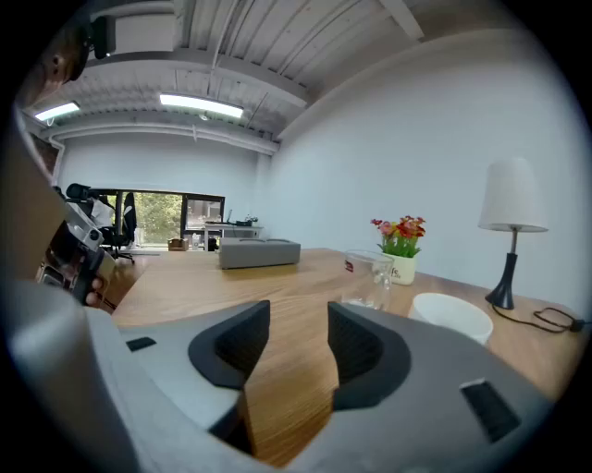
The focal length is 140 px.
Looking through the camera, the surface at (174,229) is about 2.56 m away.
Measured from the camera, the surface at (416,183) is 0.76 m away.
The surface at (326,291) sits 0.28 m from the camera.
